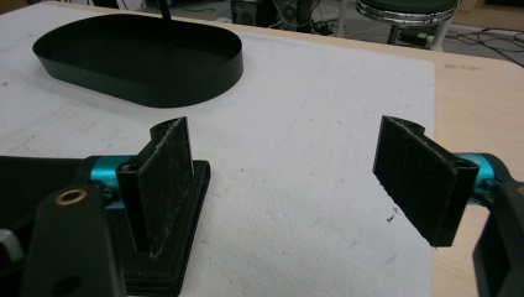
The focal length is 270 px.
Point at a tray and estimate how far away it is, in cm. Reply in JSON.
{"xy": [153, 89], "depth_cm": 26.8}
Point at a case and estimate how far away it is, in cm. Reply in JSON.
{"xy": [173, 258], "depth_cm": 15.4}
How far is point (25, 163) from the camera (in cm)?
21.0
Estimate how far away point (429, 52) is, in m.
0.383
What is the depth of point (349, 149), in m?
0.230
